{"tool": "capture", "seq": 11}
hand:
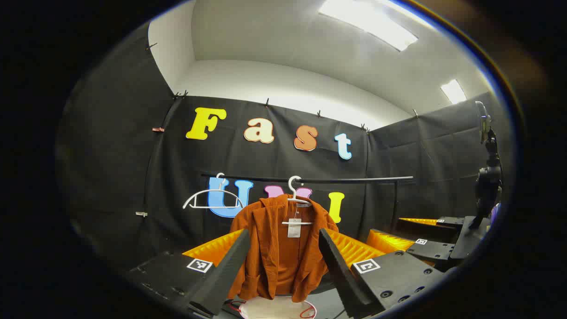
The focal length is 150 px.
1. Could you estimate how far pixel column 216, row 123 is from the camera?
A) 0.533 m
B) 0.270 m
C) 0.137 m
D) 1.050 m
D) 1.050 m
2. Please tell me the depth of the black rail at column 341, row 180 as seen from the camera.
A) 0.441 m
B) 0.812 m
A) 0.441 m
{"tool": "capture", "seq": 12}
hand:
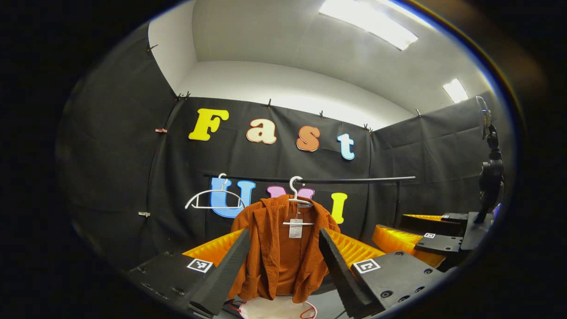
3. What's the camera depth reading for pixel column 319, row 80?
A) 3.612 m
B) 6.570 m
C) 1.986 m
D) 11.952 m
C) 1.986 m
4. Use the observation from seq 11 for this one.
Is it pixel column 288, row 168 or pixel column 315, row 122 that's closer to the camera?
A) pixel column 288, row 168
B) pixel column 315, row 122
A) pixel column 288, row 168
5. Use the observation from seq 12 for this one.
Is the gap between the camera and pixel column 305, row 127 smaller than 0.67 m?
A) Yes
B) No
B) No
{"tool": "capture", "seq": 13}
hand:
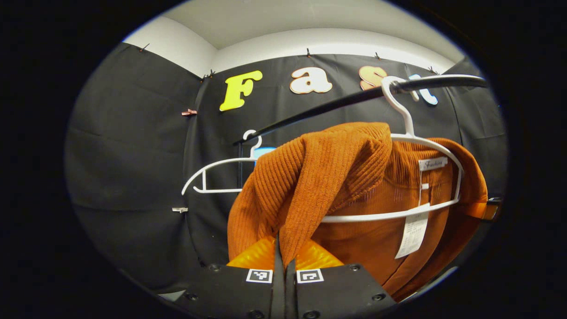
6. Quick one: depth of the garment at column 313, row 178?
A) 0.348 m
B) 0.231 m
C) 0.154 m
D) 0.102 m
D) 0.102 m
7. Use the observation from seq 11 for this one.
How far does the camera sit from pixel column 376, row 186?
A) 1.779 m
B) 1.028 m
B) 1.028 m
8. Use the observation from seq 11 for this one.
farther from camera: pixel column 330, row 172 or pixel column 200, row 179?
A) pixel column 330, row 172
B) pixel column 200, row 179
A) pixel column 330, row 172
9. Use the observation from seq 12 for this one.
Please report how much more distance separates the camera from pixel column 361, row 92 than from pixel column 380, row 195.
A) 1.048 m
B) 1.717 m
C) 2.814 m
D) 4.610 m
A) 1.048 m
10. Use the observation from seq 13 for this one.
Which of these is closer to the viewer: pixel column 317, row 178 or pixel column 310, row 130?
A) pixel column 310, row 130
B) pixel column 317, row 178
B) pixel column 317, row 178
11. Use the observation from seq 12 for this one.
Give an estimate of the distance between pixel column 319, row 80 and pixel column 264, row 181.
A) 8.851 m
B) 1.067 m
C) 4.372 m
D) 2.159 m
D) 2.159 m
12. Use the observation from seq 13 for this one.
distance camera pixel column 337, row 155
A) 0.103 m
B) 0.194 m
A) 0.103 m
